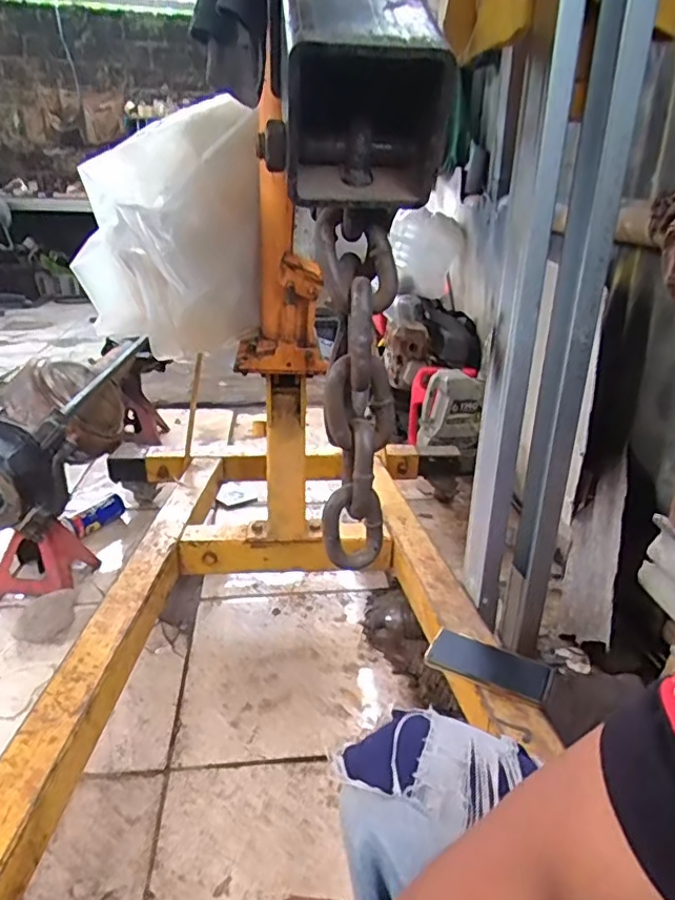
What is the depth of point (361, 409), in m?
0.292
